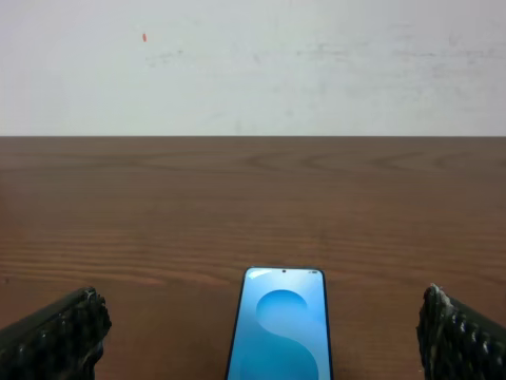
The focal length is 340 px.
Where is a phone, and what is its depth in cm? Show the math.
Position in the image: (280, 346)
Edges: (235, 323), (328, 323)
Span in pixels = 328 - 235 = 93 px
Physical span ≈ 7.4 cm
Depth = focal length · physical span / span in pixels = 340 · 7.4 / 93 = 27.1 cm
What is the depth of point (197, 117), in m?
0.602
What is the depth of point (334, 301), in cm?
30.1
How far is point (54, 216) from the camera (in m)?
0.412
